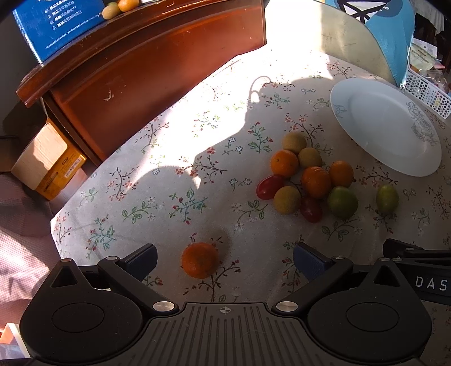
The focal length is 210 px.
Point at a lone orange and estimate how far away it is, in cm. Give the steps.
Location: (199, 259)
Opposite edges: (181, 262), (219, 258)
Size in pixels = √((219 - 181)² + (262 - 258)²) = 38 px
Physical size ≈ 3.2 cm
Distance from the camera = focal length · physical size / size in pixels = 210 · 3.2 / 38 = 17.7 cm
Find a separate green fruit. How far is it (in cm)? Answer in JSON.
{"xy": [387, 199], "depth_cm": 16.7}
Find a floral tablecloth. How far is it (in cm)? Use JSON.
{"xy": [169, 174], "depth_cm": 24.1}
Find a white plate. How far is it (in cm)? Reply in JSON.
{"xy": [366, 140], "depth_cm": 21.6}
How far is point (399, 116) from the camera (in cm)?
23.5
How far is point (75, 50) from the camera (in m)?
0.145
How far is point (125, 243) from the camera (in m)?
0.202
